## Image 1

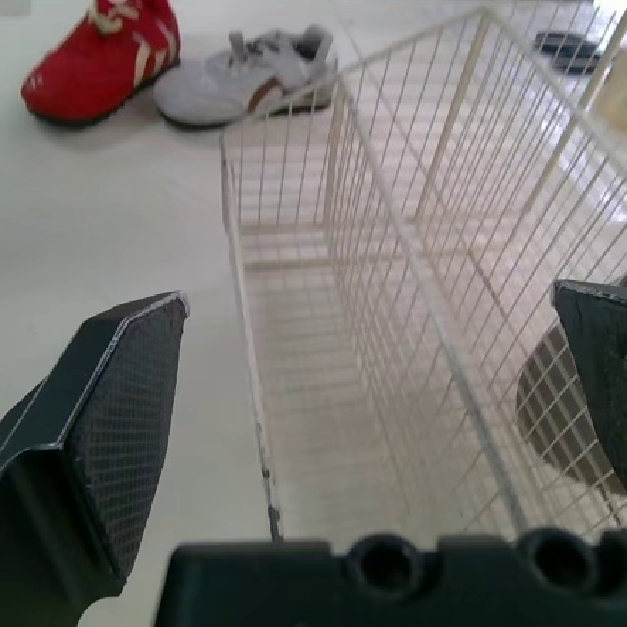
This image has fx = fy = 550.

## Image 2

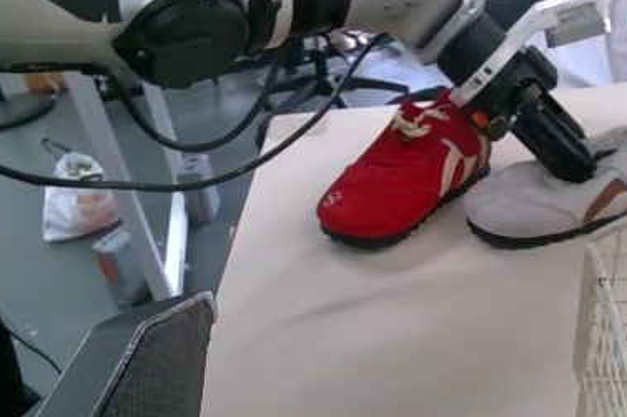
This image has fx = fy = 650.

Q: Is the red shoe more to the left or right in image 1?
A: left
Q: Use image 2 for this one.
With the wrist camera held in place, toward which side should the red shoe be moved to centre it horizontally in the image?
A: left
